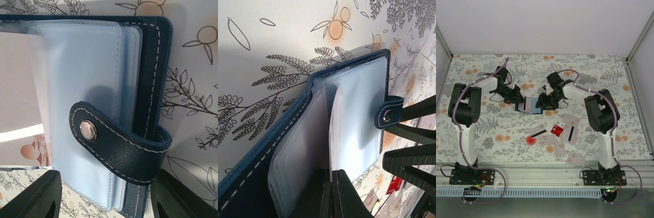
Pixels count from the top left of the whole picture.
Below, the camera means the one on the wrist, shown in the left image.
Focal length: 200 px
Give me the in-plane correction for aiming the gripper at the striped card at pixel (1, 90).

Left by 5.7 centimeters, up by 3.7 centimeters.

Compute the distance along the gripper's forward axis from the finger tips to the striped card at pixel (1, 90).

Approx. 2.4 centimeters.

